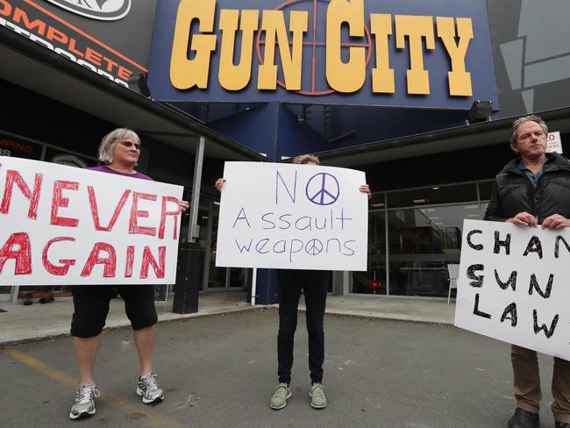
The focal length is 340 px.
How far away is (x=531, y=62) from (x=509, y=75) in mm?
612

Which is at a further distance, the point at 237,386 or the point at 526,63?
the point at 526,63

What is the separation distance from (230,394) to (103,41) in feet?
27.7

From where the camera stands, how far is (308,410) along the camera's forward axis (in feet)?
7.43

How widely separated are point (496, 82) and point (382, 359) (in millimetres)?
9510

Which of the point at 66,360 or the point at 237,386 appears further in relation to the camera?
the point at 66,360

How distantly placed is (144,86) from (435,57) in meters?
7.60

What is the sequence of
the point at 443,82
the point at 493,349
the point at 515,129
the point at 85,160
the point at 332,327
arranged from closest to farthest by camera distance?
1. the point at 515,129
2. the point at 493,349
3. the point at 332,327
4. the point at 85,160
5. the point at 443,82

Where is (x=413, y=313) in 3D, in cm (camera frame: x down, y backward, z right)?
(184, -635, 237)

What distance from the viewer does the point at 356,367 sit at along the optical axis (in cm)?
321

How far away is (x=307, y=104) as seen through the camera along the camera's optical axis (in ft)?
29.3

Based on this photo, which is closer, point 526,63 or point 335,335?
point 335,335

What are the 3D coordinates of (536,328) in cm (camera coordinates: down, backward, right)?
(64, -194, 141)

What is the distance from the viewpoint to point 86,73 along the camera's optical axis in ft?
16.2

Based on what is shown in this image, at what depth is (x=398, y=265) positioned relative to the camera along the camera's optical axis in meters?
9.11

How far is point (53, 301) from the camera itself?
6434 millimetres

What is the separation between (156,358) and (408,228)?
749cm

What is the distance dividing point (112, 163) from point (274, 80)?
7.21 meters

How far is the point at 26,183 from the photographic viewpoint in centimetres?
211

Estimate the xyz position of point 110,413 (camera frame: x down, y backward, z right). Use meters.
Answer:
(1.26, -2.18, -1.11)

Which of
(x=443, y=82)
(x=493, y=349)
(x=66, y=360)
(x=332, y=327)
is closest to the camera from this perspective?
(x=66, y=360)

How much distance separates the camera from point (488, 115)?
314 inches

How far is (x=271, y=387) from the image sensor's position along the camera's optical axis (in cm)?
265
